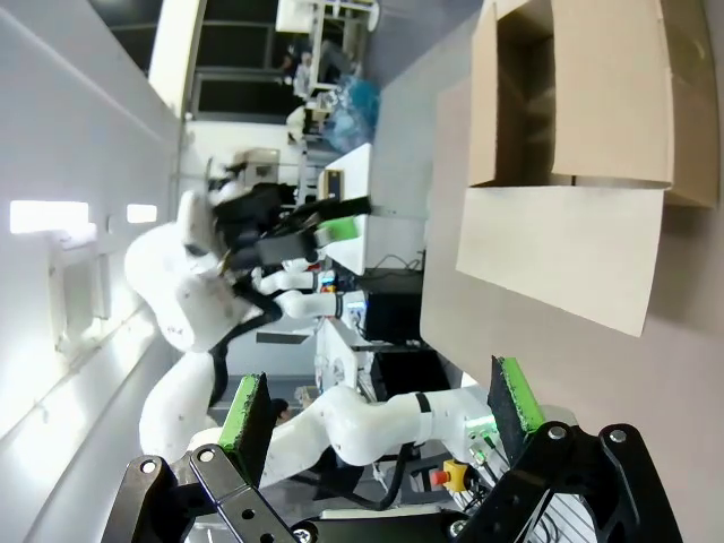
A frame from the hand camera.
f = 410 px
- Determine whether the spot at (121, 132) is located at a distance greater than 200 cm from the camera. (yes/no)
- yes
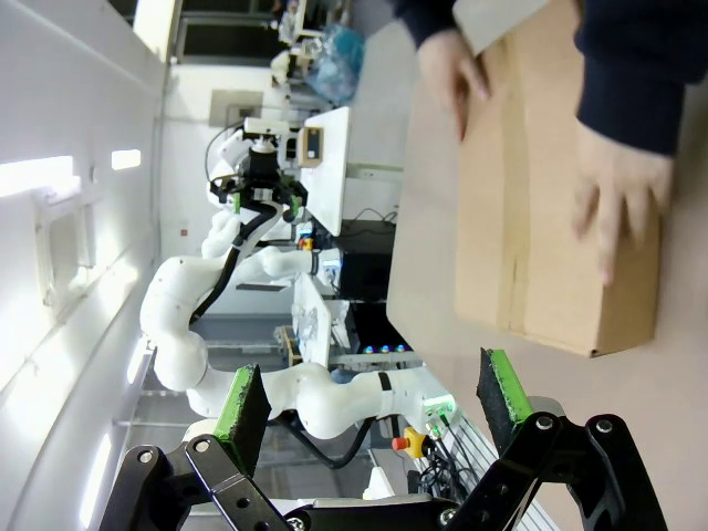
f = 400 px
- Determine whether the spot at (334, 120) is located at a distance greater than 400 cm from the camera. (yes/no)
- no
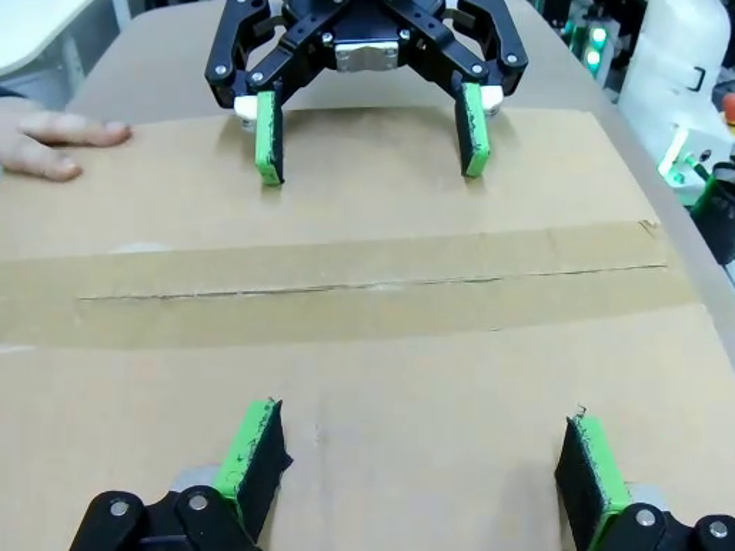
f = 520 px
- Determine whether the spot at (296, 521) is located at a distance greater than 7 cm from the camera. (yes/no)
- yes
